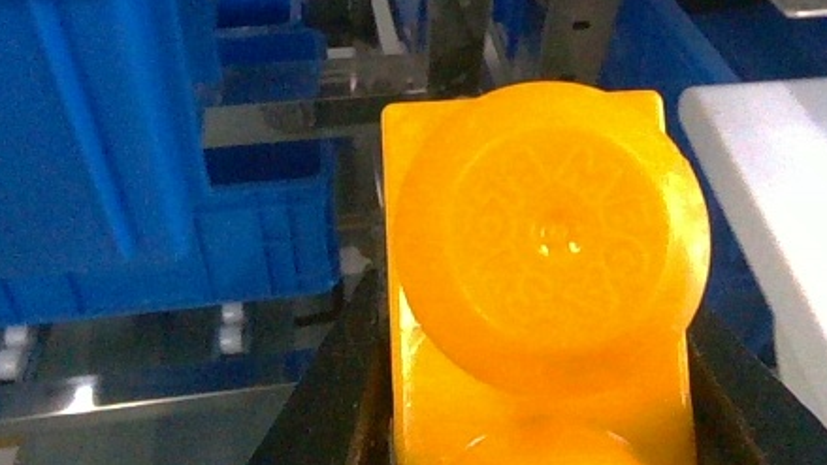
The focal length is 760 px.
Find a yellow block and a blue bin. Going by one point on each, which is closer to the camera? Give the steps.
Yellow block: pixel (549, 226), depth ≈ 6.9 cm
Blue bin: pixel (21, 51), depth ≈ 26.5 cm
Depths: 6.9 < 26.5
Closer to the camera: yellow block
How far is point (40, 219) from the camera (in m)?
0.315
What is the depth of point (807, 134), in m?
0.388
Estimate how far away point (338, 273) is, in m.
0.876
